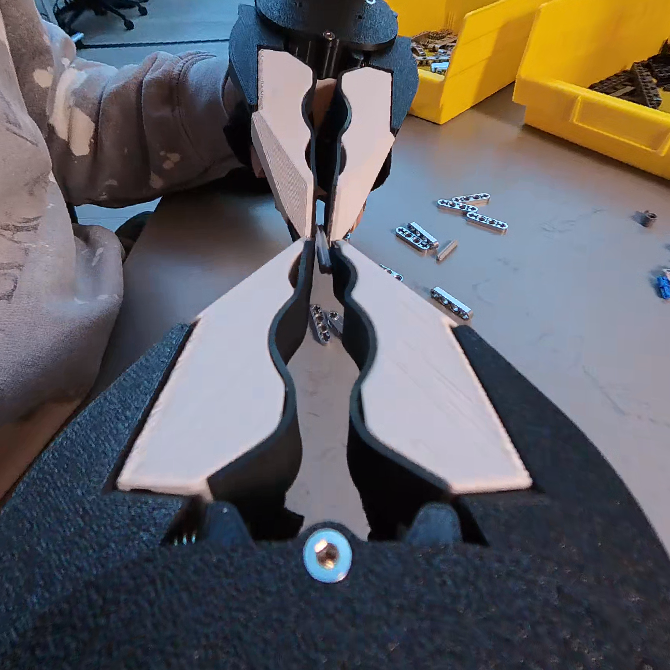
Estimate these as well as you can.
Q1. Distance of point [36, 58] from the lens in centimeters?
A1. 26.7

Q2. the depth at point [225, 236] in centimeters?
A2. 32.0

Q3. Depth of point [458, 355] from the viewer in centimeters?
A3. 9.0

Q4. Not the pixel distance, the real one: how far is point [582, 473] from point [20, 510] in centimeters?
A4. 8.5

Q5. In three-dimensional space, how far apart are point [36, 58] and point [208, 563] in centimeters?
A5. 36.4

